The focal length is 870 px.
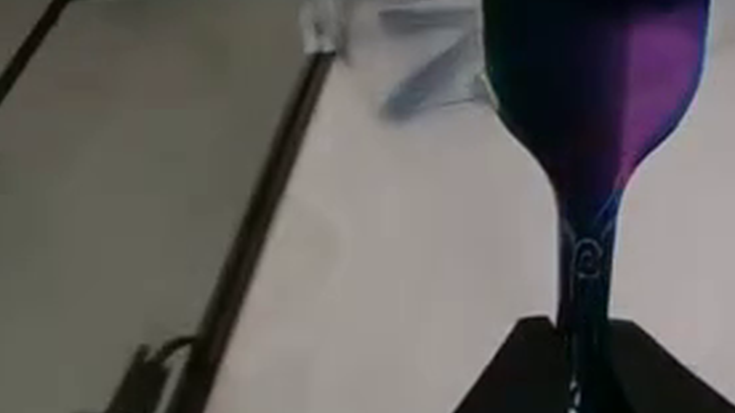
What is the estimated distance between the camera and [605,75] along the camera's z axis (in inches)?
3.72

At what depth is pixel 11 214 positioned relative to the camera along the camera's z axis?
212.8 cm

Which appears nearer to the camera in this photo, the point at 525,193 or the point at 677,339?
the point at 677,339

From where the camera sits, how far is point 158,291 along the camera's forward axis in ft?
5.868

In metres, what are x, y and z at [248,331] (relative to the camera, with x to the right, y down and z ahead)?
(-0.059, 0.065, 0.466)

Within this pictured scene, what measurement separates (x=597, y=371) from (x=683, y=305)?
31.7 cm

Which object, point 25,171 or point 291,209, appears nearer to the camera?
point 291,209

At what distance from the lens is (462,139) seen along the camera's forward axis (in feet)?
1.650

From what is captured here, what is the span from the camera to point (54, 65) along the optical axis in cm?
250.8

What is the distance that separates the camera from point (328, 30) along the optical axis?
61.5 centimetres

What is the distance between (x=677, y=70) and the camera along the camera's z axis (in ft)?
0.306

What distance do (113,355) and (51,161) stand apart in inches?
26.92

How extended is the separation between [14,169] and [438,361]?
2033mm

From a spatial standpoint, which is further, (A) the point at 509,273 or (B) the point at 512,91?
(A) the point at 509,273

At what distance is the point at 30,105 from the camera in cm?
240.9

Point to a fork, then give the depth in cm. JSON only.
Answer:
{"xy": [597, 51], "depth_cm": 9.4}

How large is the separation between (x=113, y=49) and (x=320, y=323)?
216.6 cm

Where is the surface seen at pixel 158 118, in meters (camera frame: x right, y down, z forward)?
(-0.491, -0.211, 2.188)
